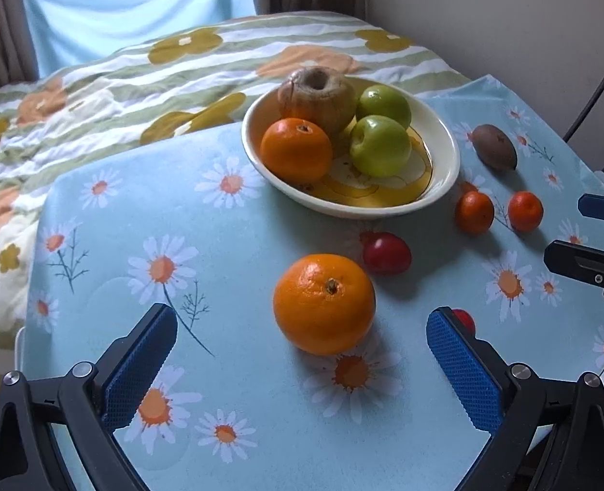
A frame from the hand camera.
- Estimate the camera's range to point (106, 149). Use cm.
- Approximately 54.7cm.
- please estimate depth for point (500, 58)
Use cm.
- Approximately 67.3cm.
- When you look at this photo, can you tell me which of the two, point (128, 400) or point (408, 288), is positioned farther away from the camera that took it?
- Point (408, 288).
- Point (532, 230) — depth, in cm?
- Approximately 22.0cm.
